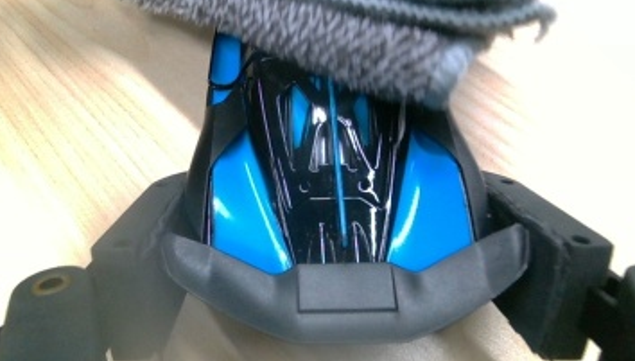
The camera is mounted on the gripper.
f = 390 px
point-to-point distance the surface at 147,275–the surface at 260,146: 31 millimetres.
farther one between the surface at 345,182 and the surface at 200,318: The surface at 200,318.
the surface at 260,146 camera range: 76 millimetres.
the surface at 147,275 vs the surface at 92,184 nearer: The surface at 147,275.
